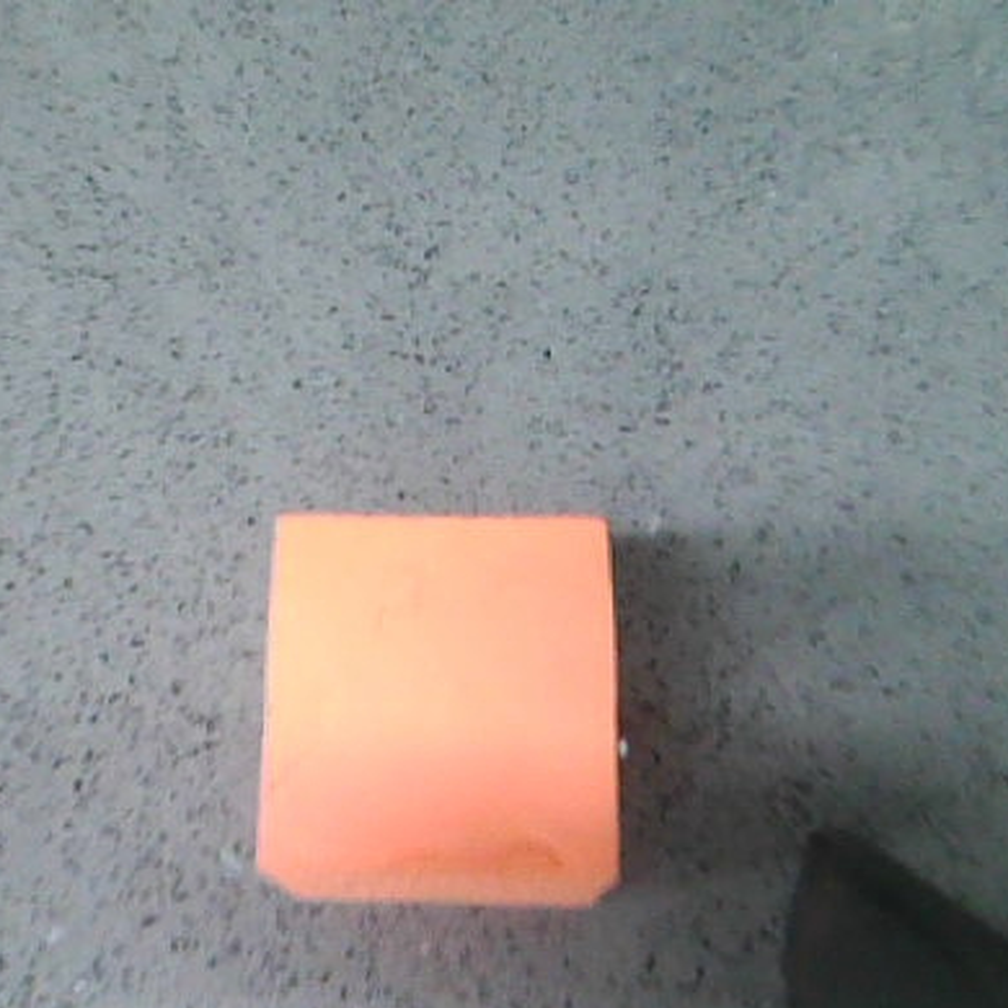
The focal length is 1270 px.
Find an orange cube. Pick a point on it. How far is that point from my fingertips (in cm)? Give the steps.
Where the fingertips would meet: pixel (406, 939), depth ≈ 11.7 cm
Orange cube: pixel (443, 647), depth ≈ 22.0 cm
Ahead = object depth - fingertip depth = 22.0 - 11.7 = 10.3 cm
Right of the fingertips ≈ 0.9 cm
Down from the fingertips ≈ -2.2 cm
Total distance = √(ahead² + right² + down²) = √(10.3² + 0.9² + (-2.2)²) = 10.6 cm
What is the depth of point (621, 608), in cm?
28.2
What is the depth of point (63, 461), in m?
0.301
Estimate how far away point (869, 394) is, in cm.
29.4
